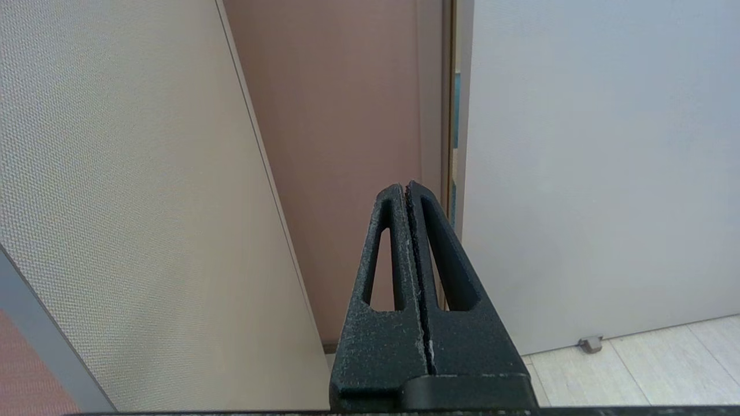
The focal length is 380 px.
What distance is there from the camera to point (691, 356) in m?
0.80

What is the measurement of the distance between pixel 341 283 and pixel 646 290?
64.1cm

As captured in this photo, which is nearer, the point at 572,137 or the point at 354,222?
the point at 572,137

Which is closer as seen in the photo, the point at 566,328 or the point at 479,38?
the point at 479,38

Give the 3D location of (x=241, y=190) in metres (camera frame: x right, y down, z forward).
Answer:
(-0.156, -0.028, 0.451)

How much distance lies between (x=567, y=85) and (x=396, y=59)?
0.24m

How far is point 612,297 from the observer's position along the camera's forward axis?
777mm

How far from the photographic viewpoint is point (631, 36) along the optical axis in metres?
0.47

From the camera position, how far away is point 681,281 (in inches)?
30.32

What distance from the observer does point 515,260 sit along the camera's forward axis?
678 millimetres

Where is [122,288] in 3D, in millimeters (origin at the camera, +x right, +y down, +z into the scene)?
(-150, 45, 225)

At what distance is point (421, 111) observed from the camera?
0.61 m

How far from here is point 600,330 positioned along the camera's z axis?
2.755 ft

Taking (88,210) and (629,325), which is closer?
(88,210)

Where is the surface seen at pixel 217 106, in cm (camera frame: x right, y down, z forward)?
(-16.5, -11.5, 40.0)

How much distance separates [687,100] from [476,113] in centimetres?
30.3

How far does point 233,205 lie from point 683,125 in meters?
0.63

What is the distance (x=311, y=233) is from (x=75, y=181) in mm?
556

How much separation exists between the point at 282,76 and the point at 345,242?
1.121ft

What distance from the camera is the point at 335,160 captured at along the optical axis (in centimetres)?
66.2

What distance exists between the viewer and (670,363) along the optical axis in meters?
0.79

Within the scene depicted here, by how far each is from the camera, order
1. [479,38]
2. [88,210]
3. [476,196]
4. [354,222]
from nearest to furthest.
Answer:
[88,210]
[479,38]
[476,196]
[354,222]

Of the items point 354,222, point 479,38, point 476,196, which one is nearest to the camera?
point 479,38
